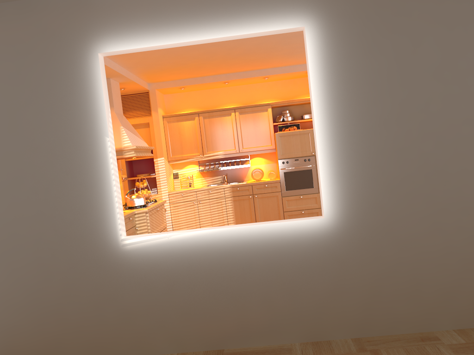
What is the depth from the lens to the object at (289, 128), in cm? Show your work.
Edges: (278, 128), (300, 126)
Actual size across the view: about 35.6 cm
Size in pixels = sqrt((300 - 278)^2 + (128 - 126)^2) = 22 px
Focal length: about 410 px
Distance = focal length * actual size / size in pixels = 410 * 35.6 / 22 = 663.5 cm
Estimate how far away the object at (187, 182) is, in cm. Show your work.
Edges: (180, 182), (193, 182)
Actual size across the view: about 22.8 cm
Size in pixels = 193 - 180 = 13 px
Distance = focal length * actual size / size in pixels = 410 * 22.8 / 13 = 719.1 cm
